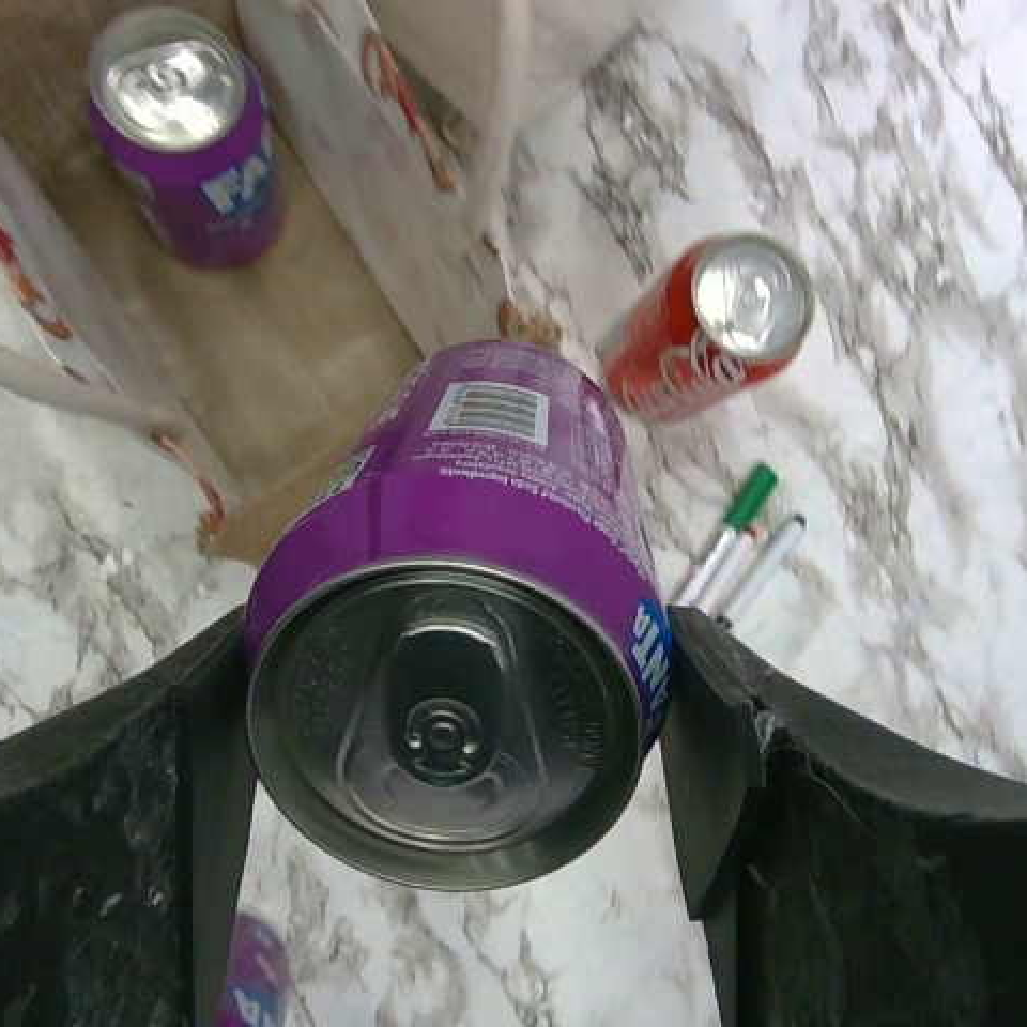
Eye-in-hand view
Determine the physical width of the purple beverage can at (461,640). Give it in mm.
57 mm
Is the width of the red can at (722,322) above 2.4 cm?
yes
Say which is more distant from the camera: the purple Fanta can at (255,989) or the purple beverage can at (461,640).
the purple Fanta can
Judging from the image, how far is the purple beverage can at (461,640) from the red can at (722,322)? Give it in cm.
26.8 cm
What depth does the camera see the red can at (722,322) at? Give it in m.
0.339 m
